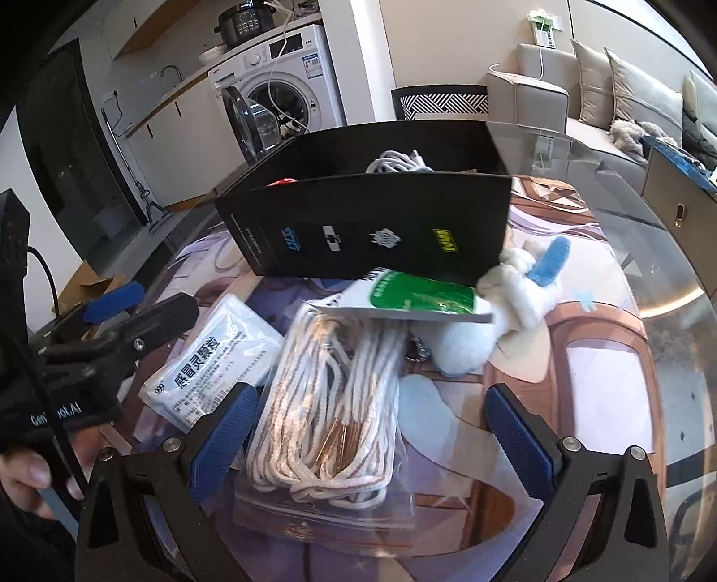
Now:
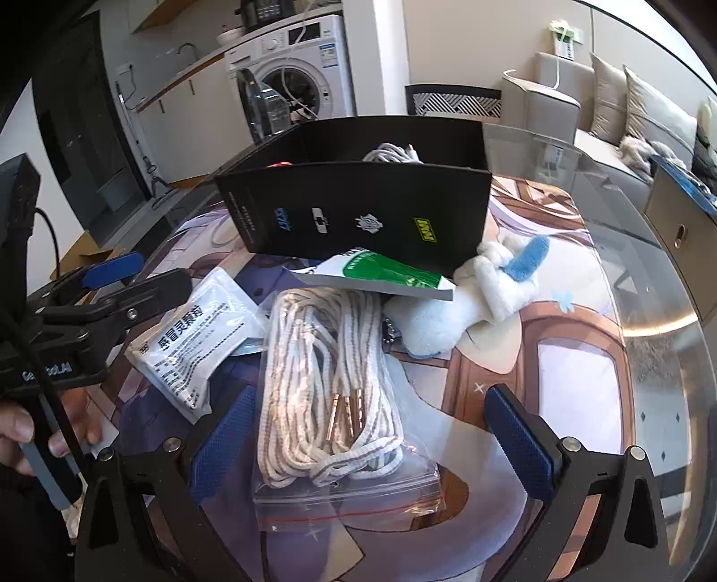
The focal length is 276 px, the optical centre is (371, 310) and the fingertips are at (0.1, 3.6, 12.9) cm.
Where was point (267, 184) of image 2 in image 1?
[271, 204]
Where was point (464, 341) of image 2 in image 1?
[495, 353]
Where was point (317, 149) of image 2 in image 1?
[316, 163]
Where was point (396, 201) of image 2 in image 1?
[412, 213]
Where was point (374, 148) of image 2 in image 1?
[377, 157]
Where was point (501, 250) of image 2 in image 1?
[524, 255]
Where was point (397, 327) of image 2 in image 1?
[427, 347]
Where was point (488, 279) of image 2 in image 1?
[516, 288]
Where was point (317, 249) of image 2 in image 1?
[330, 268]
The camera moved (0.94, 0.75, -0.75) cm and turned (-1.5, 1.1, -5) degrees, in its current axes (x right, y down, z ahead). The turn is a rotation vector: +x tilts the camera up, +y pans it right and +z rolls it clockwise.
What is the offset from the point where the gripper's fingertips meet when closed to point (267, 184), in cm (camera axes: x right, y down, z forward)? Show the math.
Same point in image 1: (271, 204)
Lens distortion: too large to triangulate
Depth by eye ≈ 14.8 cm
Right of the camera ≈ -6.4 cm
Down from the camera ≈ -7.7 cm
From the fingertips = (right, down, depth) − fingertips = (-6.4, -7.7, 14.8) − (0.1, 3.6, 12.9) = (-6.5, -11.3, 1.9) cm
Would the fingertips close on that exact spot? no
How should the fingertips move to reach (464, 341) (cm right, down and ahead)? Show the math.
Same point in image 1: (495, 353)
Lens distortion: too large to triangulate
Depth by eye ≈ 13.9 cm
Right of the camera ≈ 4.9 cm
Down from the camera ≈ 1.6 cm
From the fingertips = (right, down, depth) − fingertips = (4.9, 1.6, 13.9) − (0.1, 3.6, 12.9) = (4.8, -2.0, 1.0) cm
Would the fingertips close on that exact spot? maybe
